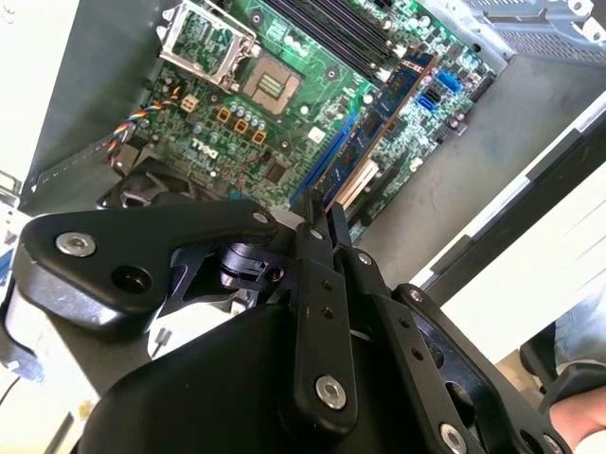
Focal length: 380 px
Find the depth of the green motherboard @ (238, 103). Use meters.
0.335 meters from the camera.
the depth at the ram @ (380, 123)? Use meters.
Somewhere near 0.160 meters.
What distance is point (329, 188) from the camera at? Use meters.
It's about 0.160 meters away.
